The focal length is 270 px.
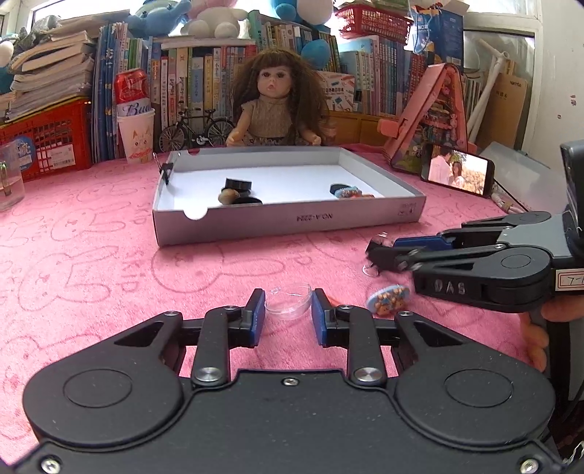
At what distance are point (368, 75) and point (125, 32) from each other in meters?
0.587

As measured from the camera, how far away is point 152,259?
211mm

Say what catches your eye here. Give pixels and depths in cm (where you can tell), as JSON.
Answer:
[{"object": "phone", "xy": [456, 171], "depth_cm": 46.2}, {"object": "doll", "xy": [272, 106], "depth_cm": 48.8}, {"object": "small clear plastic dish", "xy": [288, 304]}]

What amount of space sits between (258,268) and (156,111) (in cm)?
48.1

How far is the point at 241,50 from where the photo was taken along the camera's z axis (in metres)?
0.501

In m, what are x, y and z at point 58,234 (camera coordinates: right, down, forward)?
(-0.261, 0.006, 0.224)

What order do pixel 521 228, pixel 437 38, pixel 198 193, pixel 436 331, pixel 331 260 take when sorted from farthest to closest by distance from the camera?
pixel 437 38, pixel 198 193, pixel 331 260, pixel 521 228, pixel 436 331

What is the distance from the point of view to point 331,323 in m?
0.105

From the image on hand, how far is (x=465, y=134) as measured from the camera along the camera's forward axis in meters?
0.451

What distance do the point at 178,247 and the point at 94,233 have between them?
109 mm

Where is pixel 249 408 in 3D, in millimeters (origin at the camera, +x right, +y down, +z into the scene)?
(-9, 38, 49)

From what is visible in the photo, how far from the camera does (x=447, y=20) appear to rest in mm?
547

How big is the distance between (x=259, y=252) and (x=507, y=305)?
19.2cm

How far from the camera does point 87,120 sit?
41.1 centimetres

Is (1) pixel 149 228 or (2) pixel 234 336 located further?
(1) pixel 149 228

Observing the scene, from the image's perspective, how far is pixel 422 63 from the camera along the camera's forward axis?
638 millimetres

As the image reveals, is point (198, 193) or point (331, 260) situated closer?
point (331, 260)

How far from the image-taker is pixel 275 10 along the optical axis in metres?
0.491
